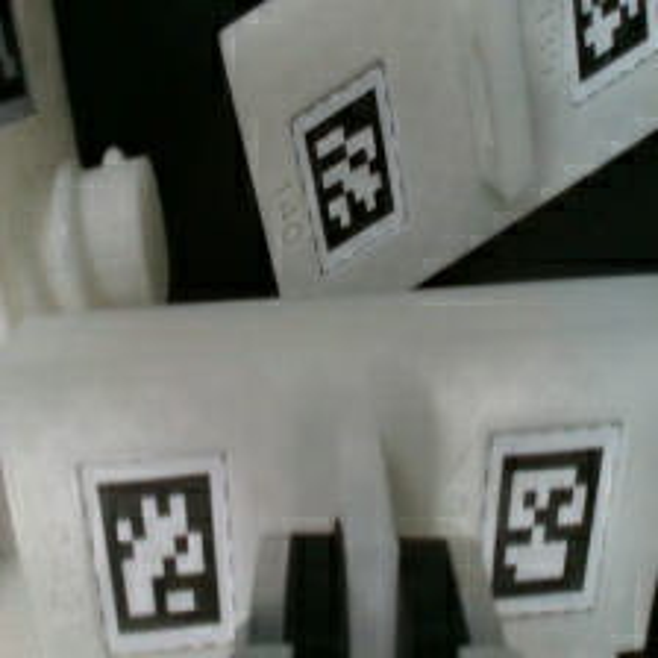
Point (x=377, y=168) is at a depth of 12.6 centimetres.
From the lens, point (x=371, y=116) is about 12.3 centimetres away.
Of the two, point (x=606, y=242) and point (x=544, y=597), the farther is point (x=606, y=242).
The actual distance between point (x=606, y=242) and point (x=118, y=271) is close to 14.3 centimetres.
